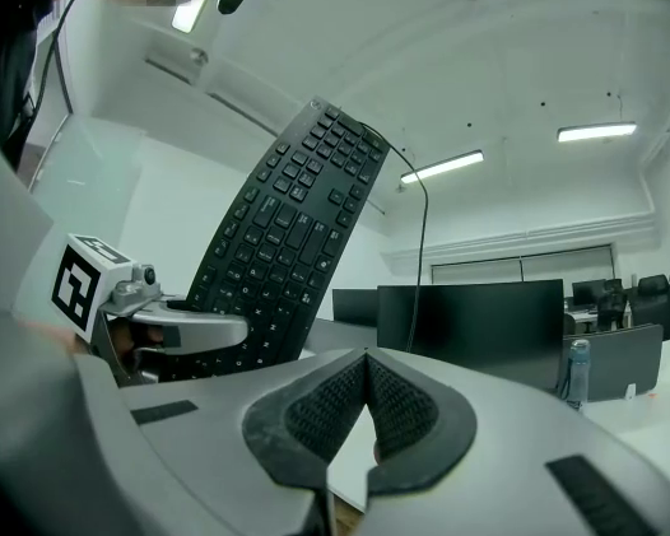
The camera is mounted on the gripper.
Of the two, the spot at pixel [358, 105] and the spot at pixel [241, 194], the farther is the spot at pixel [358, 105].
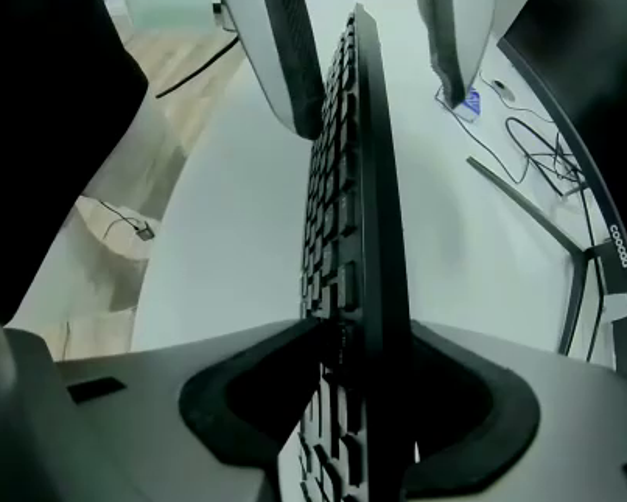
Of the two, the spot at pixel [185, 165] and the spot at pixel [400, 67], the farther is the spot at pixel [400, 67].
